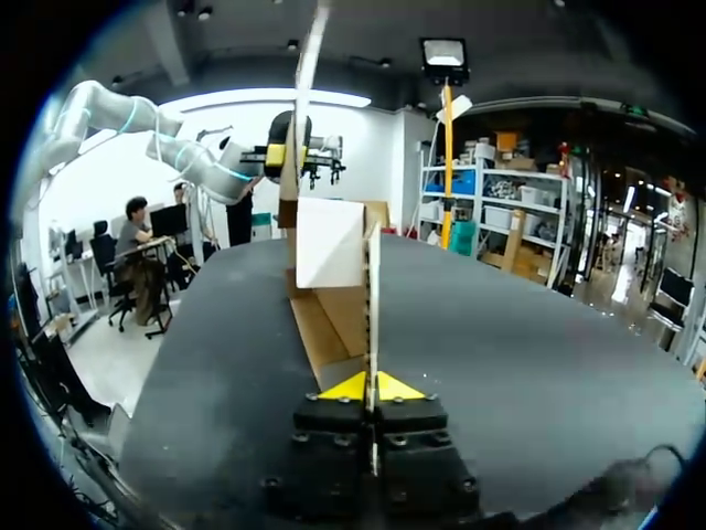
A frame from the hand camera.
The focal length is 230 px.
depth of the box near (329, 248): 0.1 m
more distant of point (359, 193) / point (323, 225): point (359, 193)
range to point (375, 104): 2.9 m
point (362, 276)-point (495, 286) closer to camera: point (362, 276)
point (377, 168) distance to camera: 3.4 m
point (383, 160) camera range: 3.4 m
